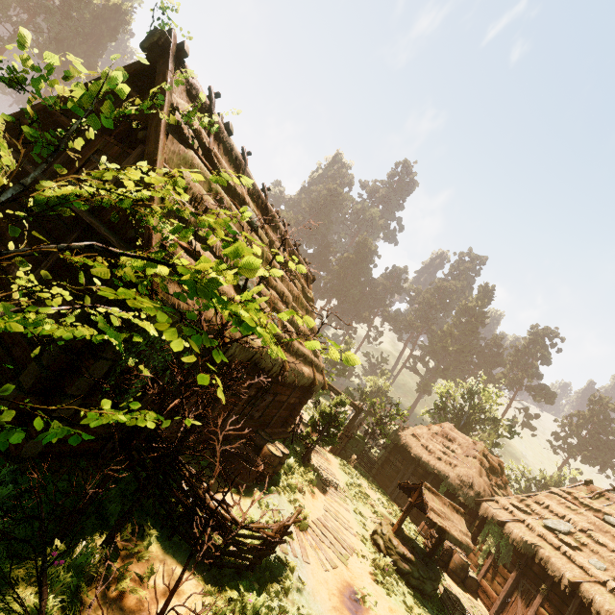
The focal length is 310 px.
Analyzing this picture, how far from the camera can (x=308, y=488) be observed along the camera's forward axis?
38.7ft

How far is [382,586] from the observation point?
8945 mm

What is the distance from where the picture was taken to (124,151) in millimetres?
6988

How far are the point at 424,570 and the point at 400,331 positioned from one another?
59834mm

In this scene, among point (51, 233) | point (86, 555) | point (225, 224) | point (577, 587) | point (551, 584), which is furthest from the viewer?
point (551, 584)

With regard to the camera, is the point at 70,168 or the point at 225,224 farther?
the point at 70,168

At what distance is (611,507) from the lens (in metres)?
14.9

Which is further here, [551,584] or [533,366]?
[533,366]

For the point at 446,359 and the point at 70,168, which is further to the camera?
the point at 446,359

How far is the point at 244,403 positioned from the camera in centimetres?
1042

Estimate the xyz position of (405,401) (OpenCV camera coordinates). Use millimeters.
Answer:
(24642, 23670, 77688)

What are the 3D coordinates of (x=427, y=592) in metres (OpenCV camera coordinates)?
(3.97, 9.45, 10.20)

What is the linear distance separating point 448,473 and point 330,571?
13.1m

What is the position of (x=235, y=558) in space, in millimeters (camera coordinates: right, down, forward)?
(-1299, 4558, 5578)

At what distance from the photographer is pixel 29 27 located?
5516cm

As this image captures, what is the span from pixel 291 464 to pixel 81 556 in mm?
8713

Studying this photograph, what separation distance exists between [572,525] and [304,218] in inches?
2557

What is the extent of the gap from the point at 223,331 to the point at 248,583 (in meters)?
4.64

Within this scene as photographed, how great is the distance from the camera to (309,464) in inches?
536

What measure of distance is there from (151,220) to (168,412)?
615 cm

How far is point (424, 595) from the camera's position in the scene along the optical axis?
10211mm

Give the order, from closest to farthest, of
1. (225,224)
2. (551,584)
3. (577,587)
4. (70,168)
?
1. (225,224)
2. (70,168)
3. (577,587)
4. (551,584)

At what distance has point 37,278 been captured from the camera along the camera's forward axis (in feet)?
18.4
